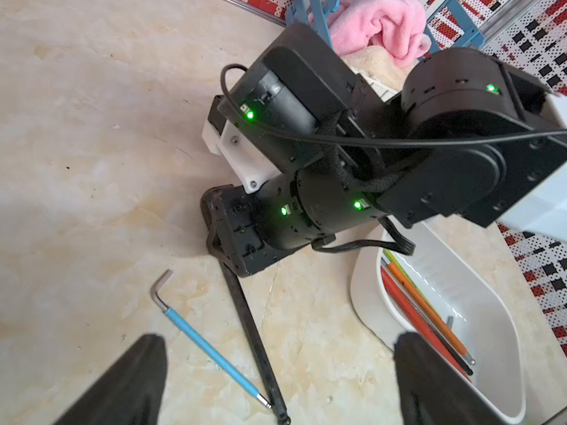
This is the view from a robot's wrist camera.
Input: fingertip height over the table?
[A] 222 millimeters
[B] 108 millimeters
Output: [A]
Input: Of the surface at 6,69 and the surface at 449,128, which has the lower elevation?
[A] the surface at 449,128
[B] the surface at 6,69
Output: [B]
